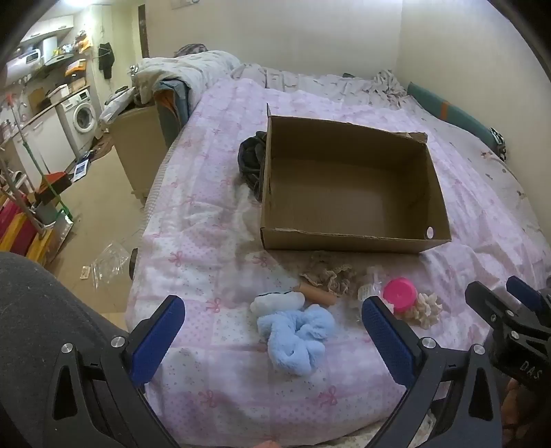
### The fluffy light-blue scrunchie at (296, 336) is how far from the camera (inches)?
The estimated depth of the fluffy light-blue scrunchie at (296, 336) from the camera is 7.3 inches.

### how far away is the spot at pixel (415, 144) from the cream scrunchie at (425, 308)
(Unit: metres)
Measured in 3D, the distance from the cream scrunchie at (425, 308) to the spot at pixel (415, 144) is 0.273 metres.

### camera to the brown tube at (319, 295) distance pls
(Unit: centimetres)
From the viewpoint of this photo, the brown tube at (319, 295) is 25.5 centimetres away.

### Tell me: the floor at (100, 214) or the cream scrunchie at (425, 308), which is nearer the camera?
Between the floor at (100, 214) and the cream scrunchie at (425, 308), the one closer to the camera is the cream scrunchie.

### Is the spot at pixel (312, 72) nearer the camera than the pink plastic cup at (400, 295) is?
No.

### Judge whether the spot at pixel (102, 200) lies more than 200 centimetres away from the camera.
No.

